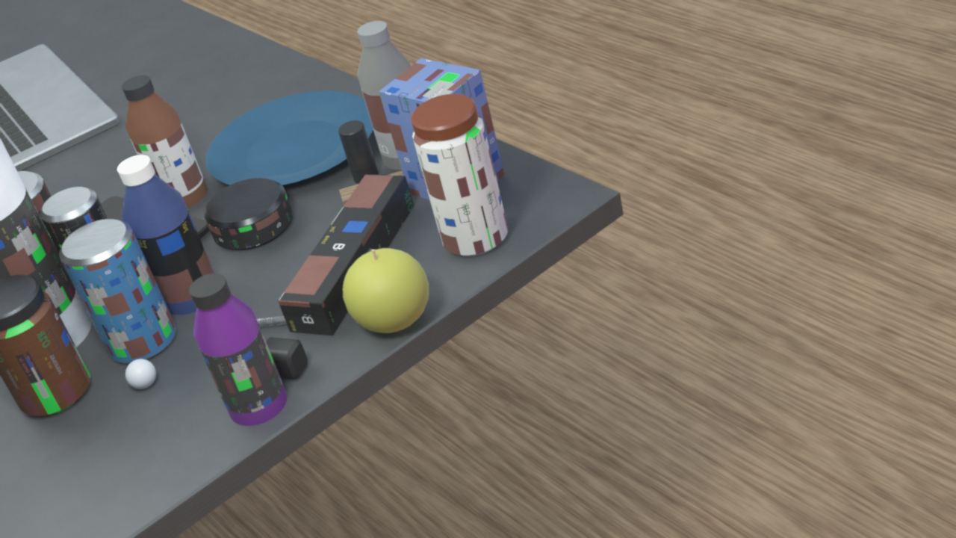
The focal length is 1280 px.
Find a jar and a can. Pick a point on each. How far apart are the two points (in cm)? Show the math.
Jar: at (459, 174), depth ≈ 113.8 cm
Can: at (118, 290), depth ≈ 112.4 cm
Offset in the image plane ≈ 31.6 cm
Depth offset = 113.8 − 112.4 = 1.4 cm
Total distance = √(offset in the image plane² + depth offset²) = √(31.6² + 1.4²) = 31.6 cm
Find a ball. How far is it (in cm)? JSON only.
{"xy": [140, 373], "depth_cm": 112.7}
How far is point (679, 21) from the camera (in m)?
2.869
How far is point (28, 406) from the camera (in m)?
1.129
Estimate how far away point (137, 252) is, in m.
1.134
